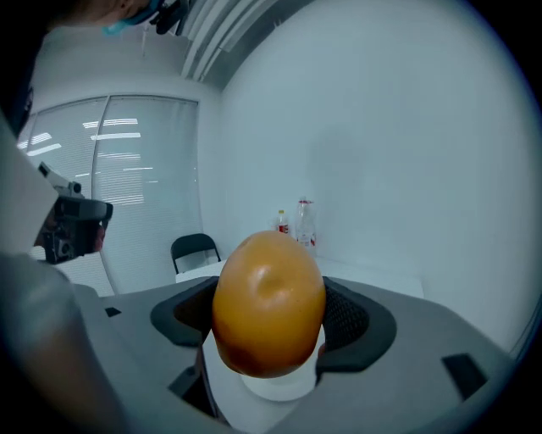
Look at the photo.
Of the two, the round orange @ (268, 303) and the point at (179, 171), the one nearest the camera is the round orange @ (268, 303).
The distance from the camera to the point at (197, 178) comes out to 1265 millimeters.
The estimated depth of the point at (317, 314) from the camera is 61 millimeters.
